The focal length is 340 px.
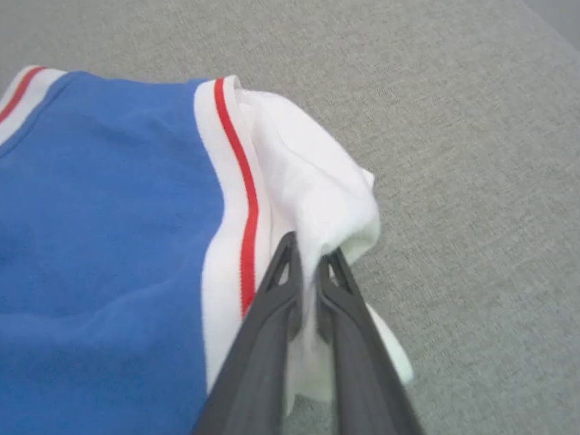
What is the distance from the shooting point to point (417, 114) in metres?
0.171

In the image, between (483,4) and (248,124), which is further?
(483,4)

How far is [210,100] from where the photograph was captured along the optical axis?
0.160 meters

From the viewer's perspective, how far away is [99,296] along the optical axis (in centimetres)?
14.1

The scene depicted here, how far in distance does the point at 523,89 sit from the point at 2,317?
0.264 metres

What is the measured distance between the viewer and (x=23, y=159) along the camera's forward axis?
16.5cm

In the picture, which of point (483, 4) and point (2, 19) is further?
point (2, 19)

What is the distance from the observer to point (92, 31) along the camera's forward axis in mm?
224

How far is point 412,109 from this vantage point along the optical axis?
0.568 feet

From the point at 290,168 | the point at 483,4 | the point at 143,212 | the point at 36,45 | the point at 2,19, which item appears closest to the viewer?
the point at 290,168

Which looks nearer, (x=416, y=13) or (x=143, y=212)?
(x=143, y=212)

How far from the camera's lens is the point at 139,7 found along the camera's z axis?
23.1 centimetres

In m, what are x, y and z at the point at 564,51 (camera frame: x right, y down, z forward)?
(0.153, -0.092, 0.179)

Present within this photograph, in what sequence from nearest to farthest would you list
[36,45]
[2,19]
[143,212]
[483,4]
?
[143,212] → [483,4] → [36,45] → [2,19]

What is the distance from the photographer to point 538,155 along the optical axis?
15.7 cm

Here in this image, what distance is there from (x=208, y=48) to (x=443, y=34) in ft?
0.460

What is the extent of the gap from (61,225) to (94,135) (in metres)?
0.046

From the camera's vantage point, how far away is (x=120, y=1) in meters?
0.239

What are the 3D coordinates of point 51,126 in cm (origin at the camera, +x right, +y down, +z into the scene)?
(-12.0, -4.6, 17.0)

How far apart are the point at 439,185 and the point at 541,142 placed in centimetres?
5.7

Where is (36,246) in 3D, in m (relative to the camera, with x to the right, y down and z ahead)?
(-0.111, 0.013, 0.149)

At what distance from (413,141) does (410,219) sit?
4.2 centimetres
